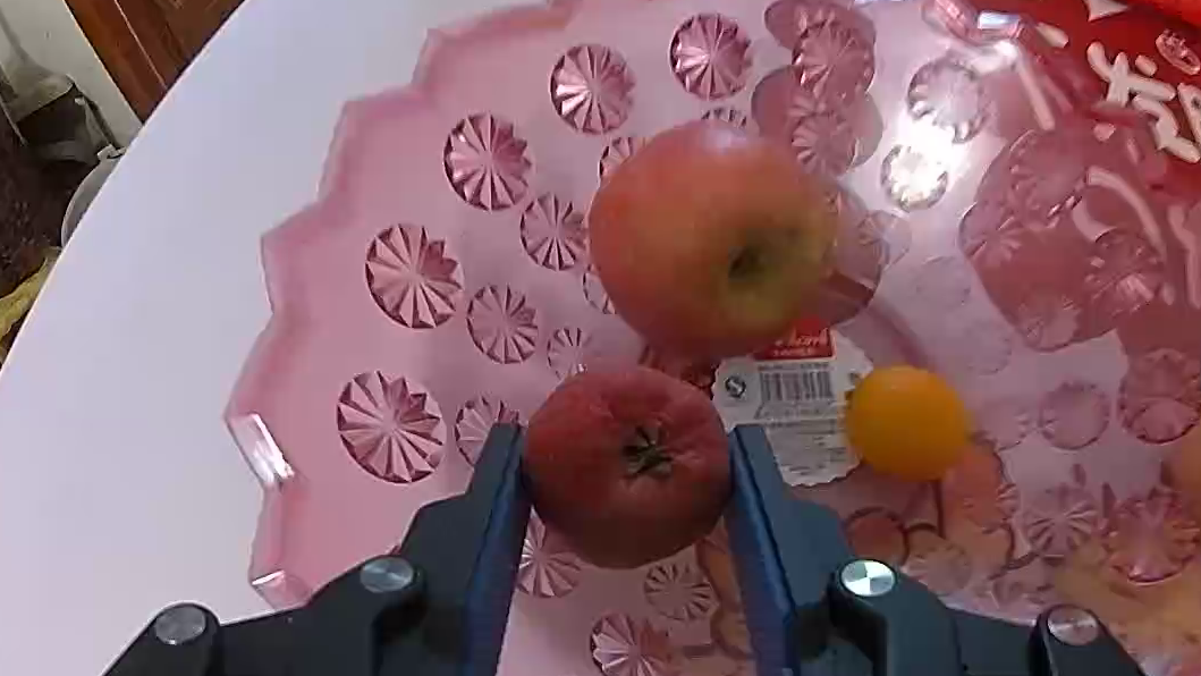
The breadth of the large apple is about 6.2 centimeters.
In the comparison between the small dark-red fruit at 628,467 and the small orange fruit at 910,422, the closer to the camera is the small dark-red fruit.
